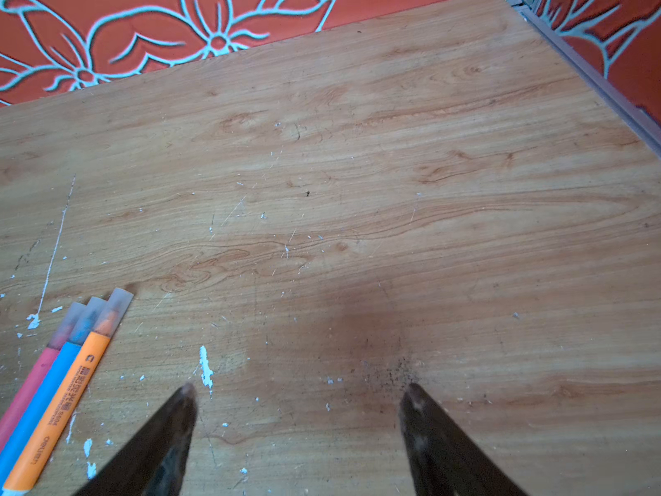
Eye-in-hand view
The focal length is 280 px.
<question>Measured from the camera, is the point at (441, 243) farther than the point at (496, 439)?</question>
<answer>Yes.</answer>
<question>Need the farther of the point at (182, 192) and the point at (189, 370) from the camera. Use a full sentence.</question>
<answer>Of the point at (182, 192) and the point at (189, 370), the more distant from the viewpoint is the point at (182, 192).</answer>
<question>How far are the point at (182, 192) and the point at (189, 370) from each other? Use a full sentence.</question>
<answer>The actual distance between the point at (182, 192) and the point at (189, 370) is close to 6.7 in.</answer>
